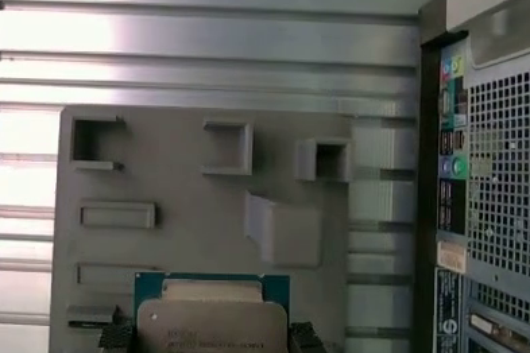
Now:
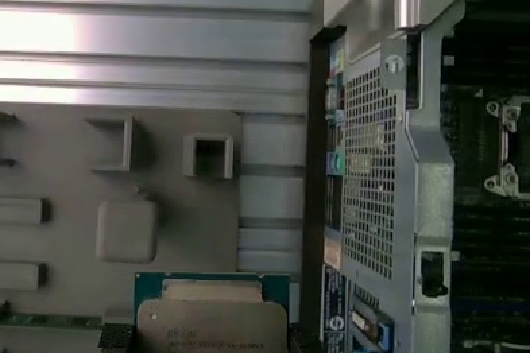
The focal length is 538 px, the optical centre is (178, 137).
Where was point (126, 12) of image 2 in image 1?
[231, 16]
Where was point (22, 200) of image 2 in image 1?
[135, 203]
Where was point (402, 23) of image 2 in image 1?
out of view
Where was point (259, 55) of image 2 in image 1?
[365, 59]
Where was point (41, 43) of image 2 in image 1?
[147, 46]
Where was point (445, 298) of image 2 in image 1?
out of view
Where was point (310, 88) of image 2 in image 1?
[422, 92]
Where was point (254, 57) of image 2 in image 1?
[360, 60]
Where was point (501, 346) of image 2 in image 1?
out of view
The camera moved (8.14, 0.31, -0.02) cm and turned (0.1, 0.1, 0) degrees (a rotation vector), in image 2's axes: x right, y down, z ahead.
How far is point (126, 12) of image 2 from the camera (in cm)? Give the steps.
Match in image 1: (231, 16)
Lens distortion: small
Corrected for the turn = (231, 16) rotated by (-0.1, -0.1, 0) degrees = (230, 17)
Disparity in x = 230 - 126 = 104 px
Pixels from centre = 230 - 178 = 52 px
Depth = (focal length * move right - pixels from centre * move ahead) / disparity = (538 * 8.14 - 52 * (-0.02)) / 104 = (4379.32 - (-1.04)) / 104 = 4380.36 / 104 = 42.1 cm
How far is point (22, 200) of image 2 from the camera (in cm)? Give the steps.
Match in image 1: (135, 203)
Lens distortion: small
Corrected for the turn = (135, 203) rotated by (-0.1, -0.1, 0) degrees = (134, 204)
Disparity in x = 134 - 22 = 112 px
Pixels from centre = 134 - 178 = -44 px
Depth = (focal length * move right - pixels from centre * move ahead) / disparity = (538 * 8.14 - (-44) * (-0.02)) / 112 = (4379.32 - 0.88) / 112 = 4378.44 / 112 = 39.1 cm
